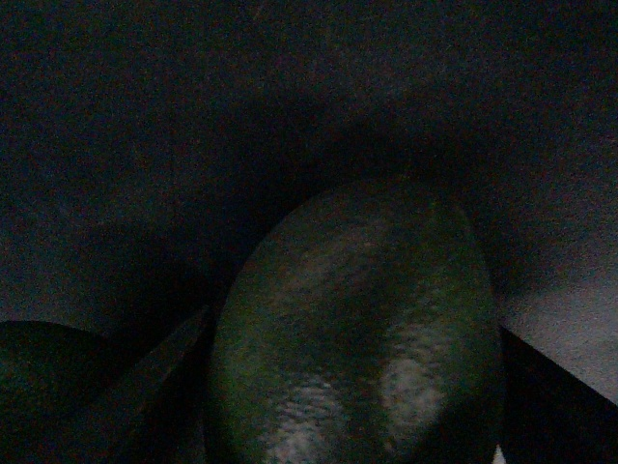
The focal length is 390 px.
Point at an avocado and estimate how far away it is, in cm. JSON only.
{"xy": [357, 353], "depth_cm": 6.2}
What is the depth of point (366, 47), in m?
0.100
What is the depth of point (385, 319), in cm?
6.3
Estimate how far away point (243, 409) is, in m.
0.066
